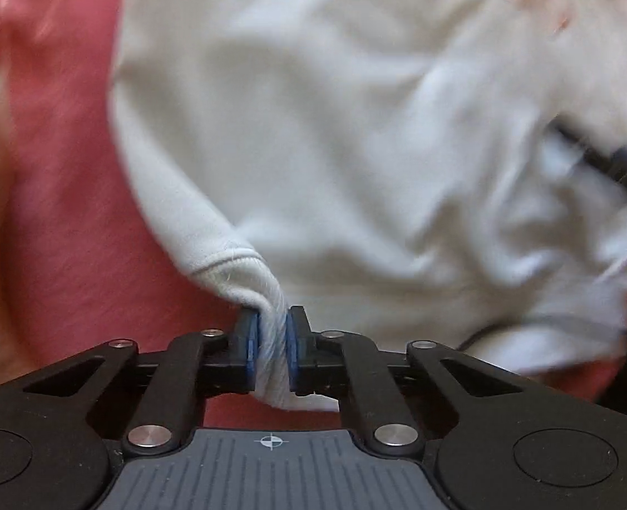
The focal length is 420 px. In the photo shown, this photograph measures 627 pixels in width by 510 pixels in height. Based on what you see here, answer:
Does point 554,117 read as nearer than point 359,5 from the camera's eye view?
No

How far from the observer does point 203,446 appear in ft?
0.204

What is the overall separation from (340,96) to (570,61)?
209mm

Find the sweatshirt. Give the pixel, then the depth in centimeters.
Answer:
(327, 74), 18.9 centimeters

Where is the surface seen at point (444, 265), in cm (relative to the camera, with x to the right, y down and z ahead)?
(7.0, 0.7, 21.6)

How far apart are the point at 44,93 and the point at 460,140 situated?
0.718 feet

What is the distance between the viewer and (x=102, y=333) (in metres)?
0.177

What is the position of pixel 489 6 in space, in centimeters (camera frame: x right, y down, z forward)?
(12.3, -16.2, 22.6)

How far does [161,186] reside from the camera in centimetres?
13.8

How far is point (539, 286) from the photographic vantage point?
0.779 ft

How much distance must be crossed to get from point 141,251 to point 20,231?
63 millimetres

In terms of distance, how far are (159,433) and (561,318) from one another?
264 millimetres

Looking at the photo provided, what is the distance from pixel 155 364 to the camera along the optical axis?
0.087 metres

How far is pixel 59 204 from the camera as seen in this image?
6.65 inches

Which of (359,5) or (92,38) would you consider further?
(359,5)

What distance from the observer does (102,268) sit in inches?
6.94

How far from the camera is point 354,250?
0.197 meters

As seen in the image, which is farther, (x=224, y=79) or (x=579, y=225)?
(x=579, y=225)
